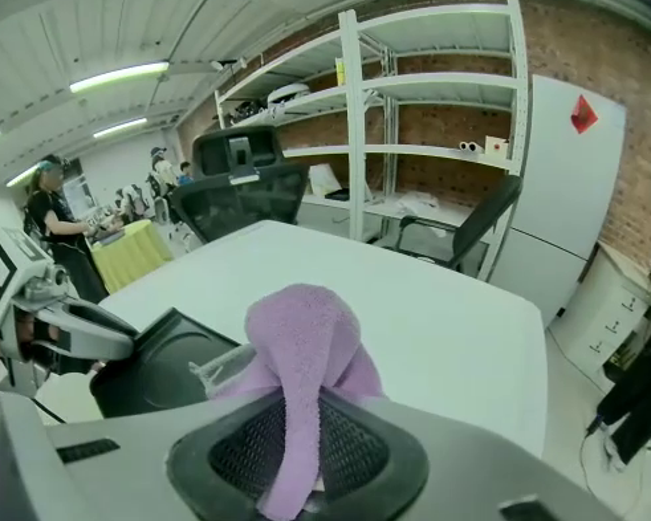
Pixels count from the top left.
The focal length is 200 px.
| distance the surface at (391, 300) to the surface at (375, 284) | 48 mm |
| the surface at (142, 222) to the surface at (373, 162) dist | 2350 mm |
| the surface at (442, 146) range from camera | 1554 mm |
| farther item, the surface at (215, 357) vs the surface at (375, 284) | the surface at (375, 284) |
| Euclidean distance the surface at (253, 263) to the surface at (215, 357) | 325 mm |
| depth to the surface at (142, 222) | 1433 mm |
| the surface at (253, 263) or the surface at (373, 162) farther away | the surface at (373, 162) |
